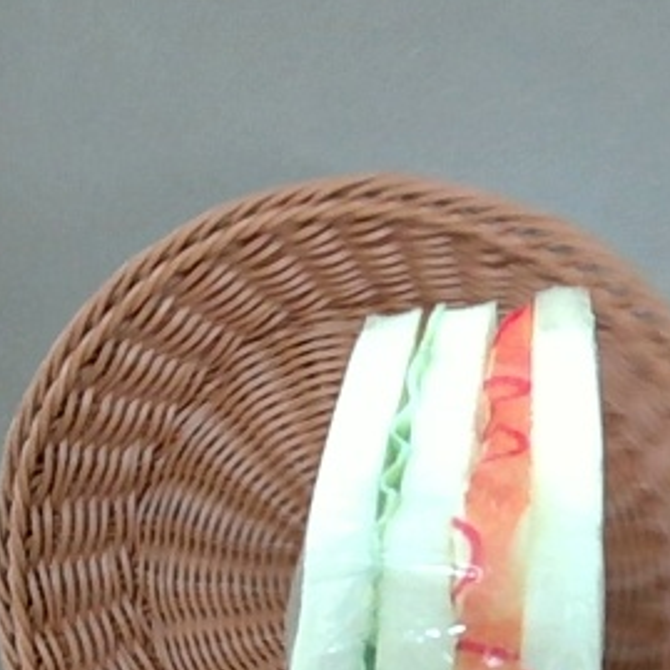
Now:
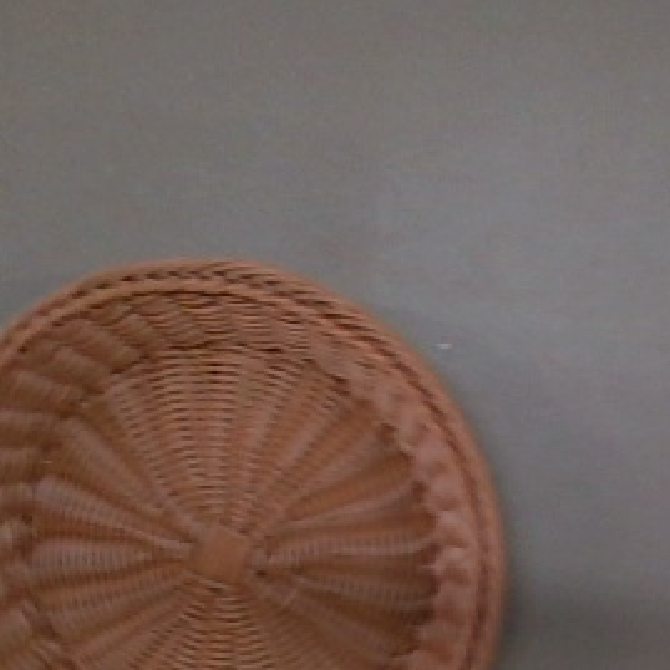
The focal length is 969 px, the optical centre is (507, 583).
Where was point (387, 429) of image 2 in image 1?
[648, 497]
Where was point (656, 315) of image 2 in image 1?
out of view
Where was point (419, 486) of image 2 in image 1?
[661, 582]
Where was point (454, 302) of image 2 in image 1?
out of view
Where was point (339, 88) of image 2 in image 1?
out of view
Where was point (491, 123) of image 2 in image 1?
out of view
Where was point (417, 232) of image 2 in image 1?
out of view
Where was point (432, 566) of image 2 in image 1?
out of view
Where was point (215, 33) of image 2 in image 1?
out of view
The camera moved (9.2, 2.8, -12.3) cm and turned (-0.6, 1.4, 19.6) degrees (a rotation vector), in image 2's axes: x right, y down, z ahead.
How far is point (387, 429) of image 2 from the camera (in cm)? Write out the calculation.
Same point in image 1: (648, 497)
Lens distortion: small
Corrected for the turn = (648, 497) rotated by (0.6, -1.4, -19.6) degrees = (586, 449)
Disparity in x = 586 - 387 = 199 px
Pixels from centre = 586 - 507 = 79 px
Depth = (focal length * move right - pixels from centre * move ahead) / disparity = (969 * 9.2 - 79 * (-12.3)) / 199 = (8914.8 - (-971.7)) / 199 = 9886.5 / 199 = 49.7 cm
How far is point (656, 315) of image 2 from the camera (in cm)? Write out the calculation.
Same point in image 1: out of view, so can't triangulate
Depth ~ 50.3 cm
